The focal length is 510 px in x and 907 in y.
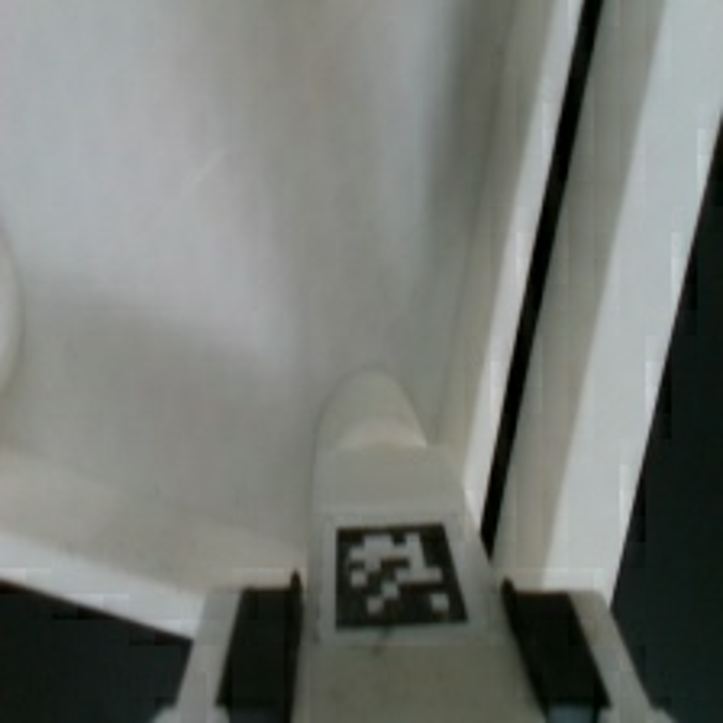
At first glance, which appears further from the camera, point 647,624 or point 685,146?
point 647,624

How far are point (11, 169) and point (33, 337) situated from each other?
2.5 cm

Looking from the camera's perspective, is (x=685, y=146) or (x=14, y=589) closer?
(x=685, y=146)

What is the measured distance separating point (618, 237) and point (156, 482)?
130 mm

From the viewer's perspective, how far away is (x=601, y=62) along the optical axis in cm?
13.7

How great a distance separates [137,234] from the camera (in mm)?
139

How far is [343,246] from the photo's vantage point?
145 millimetres

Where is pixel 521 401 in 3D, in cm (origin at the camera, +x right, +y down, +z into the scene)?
(4.8, 0.8, 15.8)

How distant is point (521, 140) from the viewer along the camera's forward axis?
0.125 m

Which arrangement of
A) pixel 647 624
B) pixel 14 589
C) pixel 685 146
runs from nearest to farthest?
pixel 685 146
pixel 14 589
pixel 647 624

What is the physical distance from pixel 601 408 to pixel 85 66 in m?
0.142

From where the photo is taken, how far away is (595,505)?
0.134 metres

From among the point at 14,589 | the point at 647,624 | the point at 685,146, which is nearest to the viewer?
the point at 685,146

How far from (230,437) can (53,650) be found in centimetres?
6.6

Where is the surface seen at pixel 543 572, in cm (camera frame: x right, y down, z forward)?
(4.8, 3.3, 13.7)

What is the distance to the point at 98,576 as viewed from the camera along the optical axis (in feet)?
0.399

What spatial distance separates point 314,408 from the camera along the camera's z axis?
0.150 m

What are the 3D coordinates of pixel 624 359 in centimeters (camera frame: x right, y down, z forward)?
(6.6, 0.1, 13.0)

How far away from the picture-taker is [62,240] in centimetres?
13.7

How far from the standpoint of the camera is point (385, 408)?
14.0 centimetres

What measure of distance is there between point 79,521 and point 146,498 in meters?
0.019

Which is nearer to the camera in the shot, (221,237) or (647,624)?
(221,237)

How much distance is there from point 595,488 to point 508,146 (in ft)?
0.181
